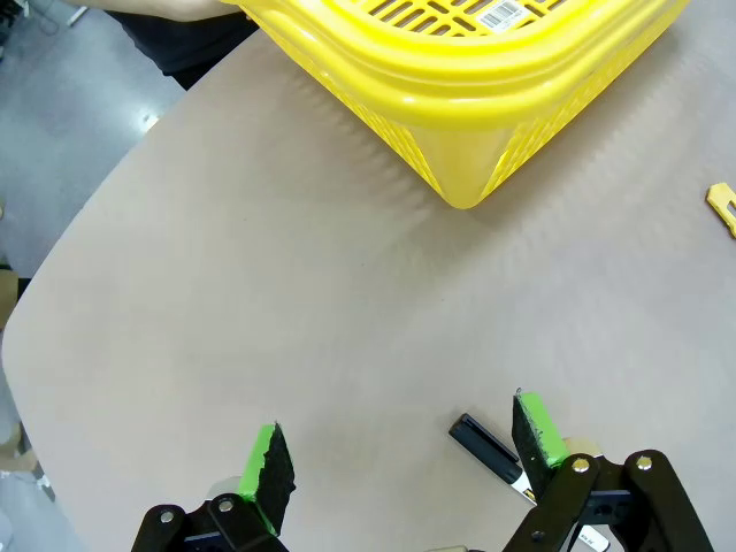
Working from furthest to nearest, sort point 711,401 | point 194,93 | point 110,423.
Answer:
point 194,93 → point 110,423 → point 711,401

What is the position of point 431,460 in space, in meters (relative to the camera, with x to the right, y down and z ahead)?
(0.039, 0.108, 0.231)

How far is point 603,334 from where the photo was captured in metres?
0.22

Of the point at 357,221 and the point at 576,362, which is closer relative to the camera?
the point at 576,362

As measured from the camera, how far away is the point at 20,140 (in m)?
1.74

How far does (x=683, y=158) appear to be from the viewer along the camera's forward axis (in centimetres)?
22.1

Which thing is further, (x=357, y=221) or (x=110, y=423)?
(x=110, y=423)

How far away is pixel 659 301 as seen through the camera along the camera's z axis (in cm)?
21.4

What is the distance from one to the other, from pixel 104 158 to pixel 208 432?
1734 mm

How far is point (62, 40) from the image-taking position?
5.974ft

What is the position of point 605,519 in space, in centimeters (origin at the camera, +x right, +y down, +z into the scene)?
(5.9, 5.9, 7.9)

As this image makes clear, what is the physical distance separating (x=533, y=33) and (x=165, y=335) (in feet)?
0.95

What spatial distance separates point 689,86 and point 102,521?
606 millimetres

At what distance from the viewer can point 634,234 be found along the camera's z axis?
0.22m

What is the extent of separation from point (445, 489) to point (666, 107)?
11.94 inches

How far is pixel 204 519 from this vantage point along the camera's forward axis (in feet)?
0.28

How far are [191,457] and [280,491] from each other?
7.62 inches

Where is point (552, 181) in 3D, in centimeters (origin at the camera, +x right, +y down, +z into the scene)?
(11.7, -6.2, 23.9)

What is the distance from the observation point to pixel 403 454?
0.23 metres

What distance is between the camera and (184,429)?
26.6 centimetres

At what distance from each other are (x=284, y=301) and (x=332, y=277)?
0.116ft

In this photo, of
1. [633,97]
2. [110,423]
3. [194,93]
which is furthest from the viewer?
[194,93]

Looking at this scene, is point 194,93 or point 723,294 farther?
point 194,93
